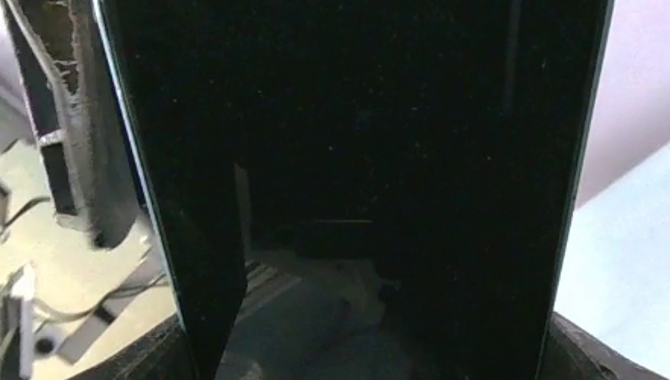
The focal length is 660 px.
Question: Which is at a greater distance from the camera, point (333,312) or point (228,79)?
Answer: Point (333,312), it's more distant.

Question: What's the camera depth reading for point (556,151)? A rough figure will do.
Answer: Around 0.10 m.

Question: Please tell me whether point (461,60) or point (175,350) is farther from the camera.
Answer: The farther one is point (175,350).

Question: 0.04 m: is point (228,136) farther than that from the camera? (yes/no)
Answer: Yes

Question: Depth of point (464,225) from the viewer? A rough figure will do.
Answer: Its depth is about 0.11 m.

